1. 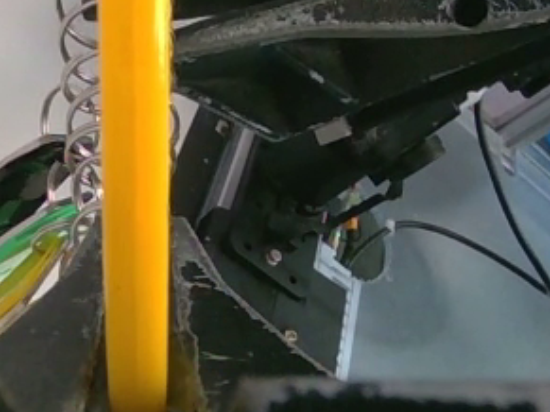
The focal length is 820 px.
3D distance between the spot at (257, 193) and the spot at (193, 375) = 501 millimeters
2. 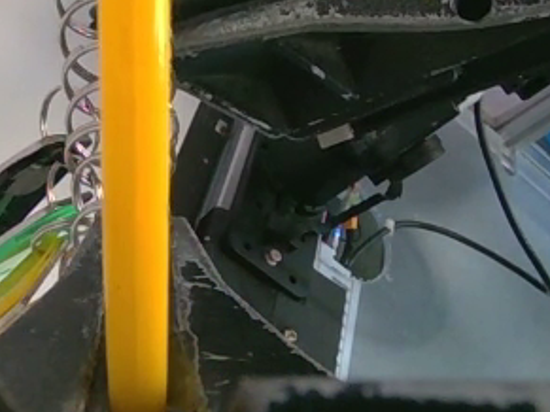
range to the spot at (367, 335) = 606 millimeters
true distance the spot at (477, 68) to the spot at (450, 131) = 653 millimeters
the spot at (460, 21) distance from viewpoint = 183 millimeters
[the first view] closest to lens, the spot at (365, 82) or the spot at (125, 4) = The spot at (125, 4)
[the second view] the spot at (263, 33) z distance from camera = 174 millimeters
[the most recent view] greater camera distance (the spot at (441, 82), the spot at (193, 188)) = The spot at (193, 188)
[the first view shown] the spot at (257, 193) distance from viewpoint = 580 millimeters
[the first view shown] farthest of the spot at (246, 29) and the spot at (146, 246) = The spot at (246, 29)
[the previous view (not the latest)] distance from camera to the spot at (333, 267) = 613 millimeters
